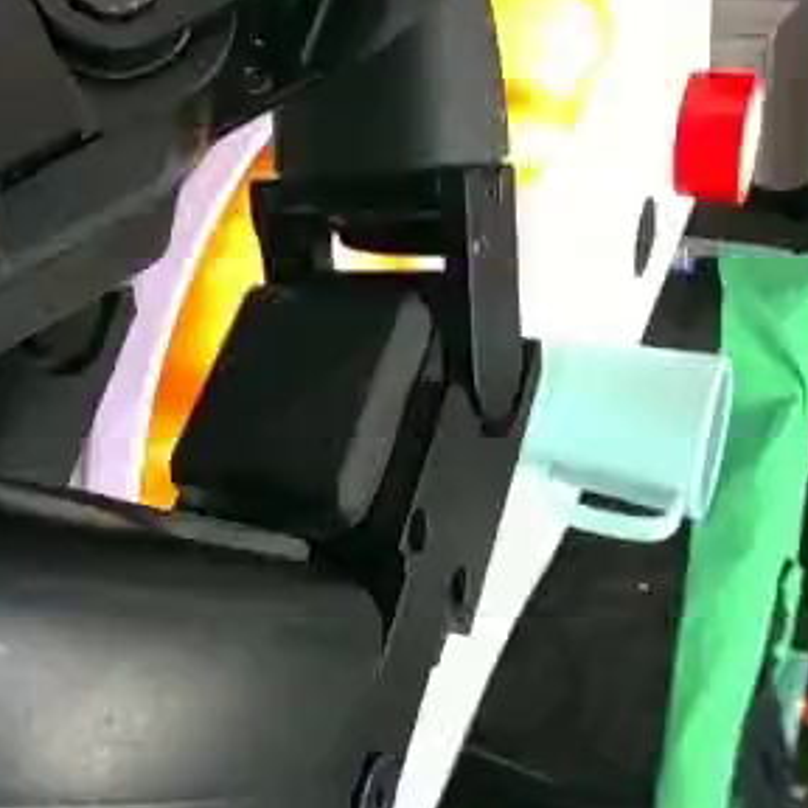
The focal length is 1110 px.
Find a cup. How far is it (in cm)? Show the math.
Position in the image: (635, 427)
Edges: (612, 536), (636, 346)
Size in the image = sqrt((636 - 612)^2 + (536 - 346)^2) = 192 px
Real size ≈ 9.0 cm
Depth = focal length * real size / size in the image = 1110 * 9.0 / 192 = 52.0 cm
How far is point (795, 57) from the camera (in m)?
1.965
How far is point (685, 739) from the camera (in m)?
0.881
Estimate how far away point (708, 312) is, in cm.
117.8
